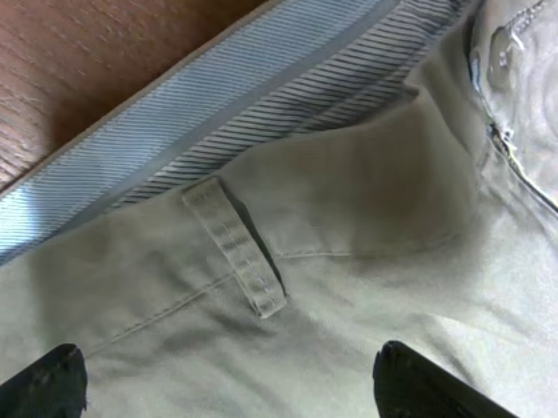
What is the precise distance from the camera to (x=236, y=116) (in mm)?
126

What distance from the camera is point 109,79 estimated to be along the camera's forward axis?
112mm

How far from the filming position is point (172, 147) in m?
0.12

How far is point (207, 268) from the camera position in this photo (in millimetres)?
133

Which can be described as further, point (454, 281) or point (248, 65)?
point (454, 281)

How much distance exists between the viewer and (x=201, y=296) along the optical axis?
0.13 meters

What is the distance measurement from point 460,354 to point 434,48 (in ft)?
0.37

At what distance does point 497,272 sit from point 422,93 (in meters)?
0.07

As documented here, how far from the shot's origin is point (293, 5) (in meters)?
0.12

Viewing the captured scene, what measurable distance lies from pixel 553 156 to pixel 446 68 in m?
0.06

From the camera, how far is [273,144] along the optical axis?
0.433ft

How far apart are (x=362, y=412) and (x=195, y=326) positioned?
76 mm

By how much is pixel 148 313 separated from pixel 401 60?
111 mm

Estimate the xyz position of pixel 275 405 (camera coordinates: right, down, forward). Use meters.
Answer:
(-0.002, 0.070, 0.154)

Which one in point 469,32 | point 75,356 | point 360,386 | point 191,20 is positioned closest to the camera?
point 75,356

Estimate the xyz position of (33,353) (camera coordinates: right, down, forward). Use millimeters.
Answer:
(-74, 44, 122)

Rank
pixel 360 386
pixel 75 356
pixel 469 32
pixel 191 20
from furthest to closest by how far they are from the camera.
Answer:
pixel 360 386
pixel 469 32
pixel 191 20
pixel 75 356

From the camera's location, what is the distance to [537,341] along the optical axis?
18.8 centimetres

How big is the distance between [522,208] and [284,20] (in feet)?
0.36

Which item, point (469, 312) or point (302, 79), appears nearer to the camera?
point (302, 79)

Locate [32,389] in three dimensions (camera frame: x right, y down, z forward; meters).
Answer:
(-0.041, 0.030, 0.067)

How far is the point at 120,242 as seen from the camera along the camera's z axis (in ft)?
0.41

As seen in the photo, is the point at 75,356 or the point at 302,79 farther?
the point at 302,79
